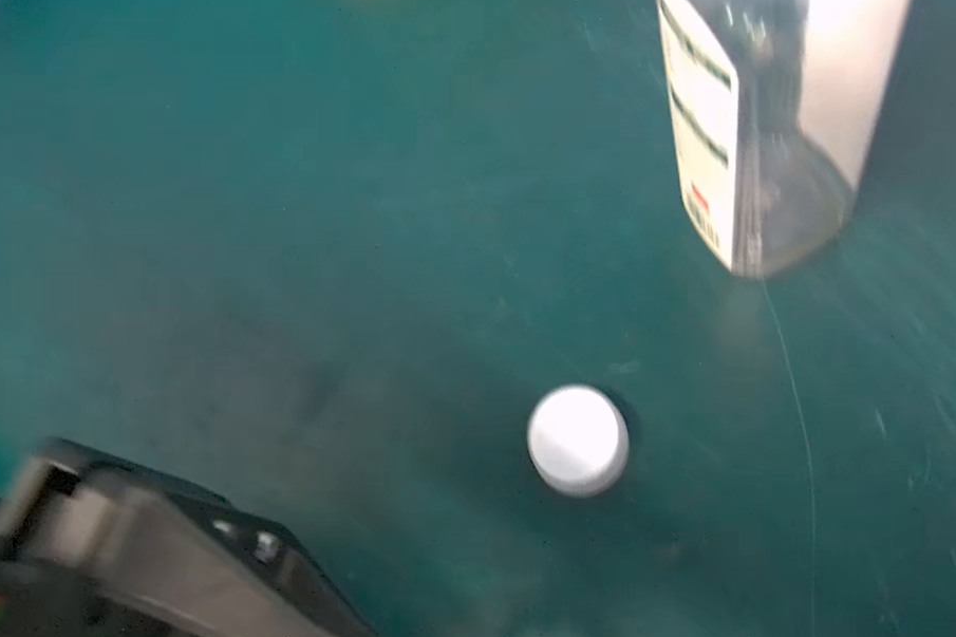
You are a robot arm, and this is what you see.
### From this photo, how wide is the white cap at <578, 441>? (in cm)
4.2 centimetres

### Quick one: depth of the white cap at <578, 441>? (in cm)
29.4 centimetres

